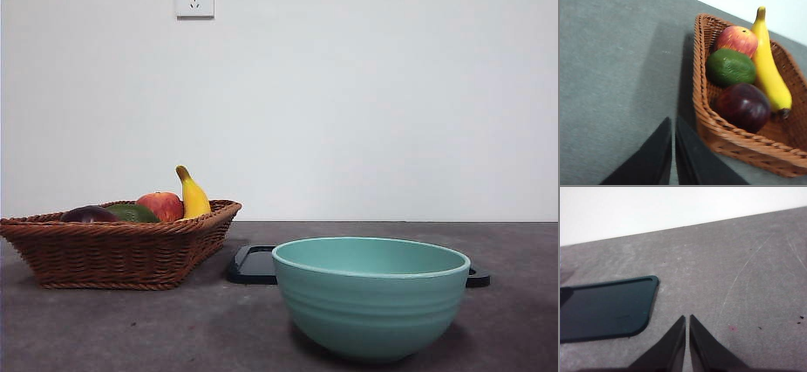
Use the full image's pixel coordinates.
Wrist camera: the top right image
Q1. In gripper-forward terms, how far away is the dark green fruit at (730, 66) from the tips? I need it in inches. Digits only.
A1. 8.1

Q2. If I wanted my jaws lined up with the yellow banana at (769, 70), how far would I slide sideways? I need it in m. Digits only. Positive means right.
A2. +0.153

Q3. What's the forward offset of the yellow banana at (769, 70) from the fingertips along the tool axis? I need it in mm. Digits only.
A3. 248

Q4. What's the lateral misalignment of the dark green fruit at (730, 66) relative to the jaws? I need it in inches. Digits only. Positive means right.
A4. +3.1

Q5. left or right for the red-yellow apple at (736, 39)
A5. right

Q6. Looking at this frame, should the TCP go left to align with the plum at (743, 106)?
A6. Nope

